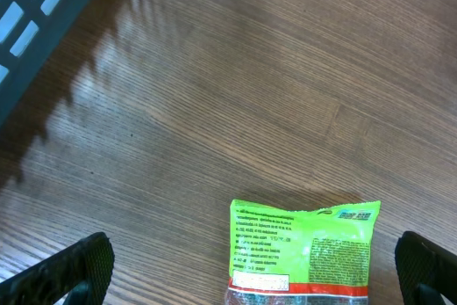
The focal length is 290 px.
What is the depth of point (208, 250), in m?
0.25
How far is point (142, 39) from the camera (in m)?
0.26
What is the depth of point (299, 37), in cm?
29.2
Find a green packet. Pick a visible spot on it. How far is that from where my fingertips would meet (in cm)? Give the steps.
Where the fingertips would meet: pixel (254, 248), depth ≈ 9.5 cm
Green packet: pixel (301, 250), depth ≈ 24.2 cm
Ahead = object depth - fingertip depth = 24.2 - 9.5 = 14.7 cm
Right of the fingertips ≈ 3.8 cm
Down from the fingertips ≈ 5.4 cm
Distance = √(ahead² + right² + down²) = √(14.7² + 3.8² + 5.4²) = 16.1 cm
